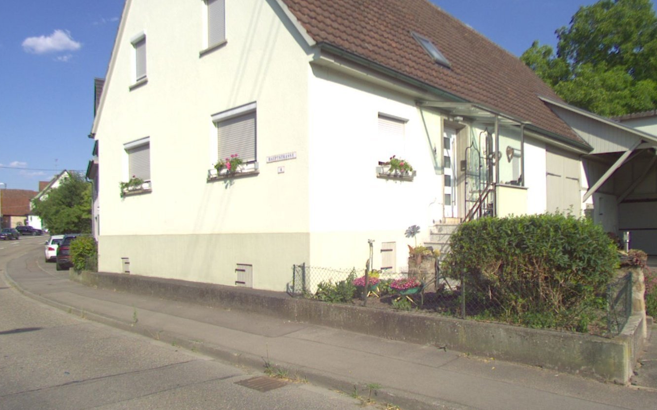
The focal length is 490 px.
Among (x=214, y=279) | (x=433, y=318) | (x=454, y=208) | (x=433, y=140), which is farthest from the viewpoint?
(x=454, y=208)

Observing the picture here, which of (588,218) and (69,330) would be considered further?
(588,218)

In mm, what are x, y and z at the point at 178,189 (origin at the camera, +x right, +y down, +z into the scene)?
(-3344, -341, 10884)

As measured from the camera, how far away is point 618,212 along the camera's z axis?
2186cm

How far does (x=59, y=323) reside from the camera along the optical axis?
10.6 metres

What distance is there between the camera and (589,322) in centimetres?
544

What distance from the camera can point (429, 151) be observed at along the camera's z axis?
10.8 metres

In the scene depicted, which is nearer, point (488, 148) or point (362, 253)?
point (362, 253)

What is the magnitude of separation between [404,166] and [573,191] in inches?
415

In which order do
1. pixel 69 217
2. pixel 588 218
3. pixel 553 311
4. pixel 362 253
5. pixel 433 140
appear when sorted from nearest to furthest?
1. pixel 553 311
2. pixel 362 253
3. pixel 433 140
4. pixel 588 218
5. pixel 69 217

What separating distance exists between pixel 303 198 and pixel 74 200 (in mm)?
42399

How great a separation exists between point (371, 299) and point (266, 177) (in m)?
2.93

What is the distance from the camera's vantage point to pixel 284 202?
8446 mm

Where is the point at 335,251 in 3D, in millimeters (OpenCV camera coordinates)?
(109, 787, 8377)

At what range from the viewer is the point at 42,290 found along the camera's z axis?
1934 cm

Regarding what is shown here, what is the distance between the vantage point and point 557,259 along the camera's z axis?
5220 mm

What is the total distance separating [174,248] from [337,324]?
5.30 m

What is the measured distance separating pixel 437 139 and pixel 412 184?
170 centimetres

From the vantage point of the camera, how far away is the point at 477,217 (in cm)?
1182

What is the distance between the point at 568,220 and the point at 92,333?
50.5 ft

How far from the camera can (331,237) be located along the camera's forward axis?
8.39 metres

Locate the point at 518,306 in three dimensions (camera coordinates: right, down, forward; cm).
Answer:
(203, 106, 525)

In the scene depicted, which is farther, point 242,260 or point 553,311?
point 242,260
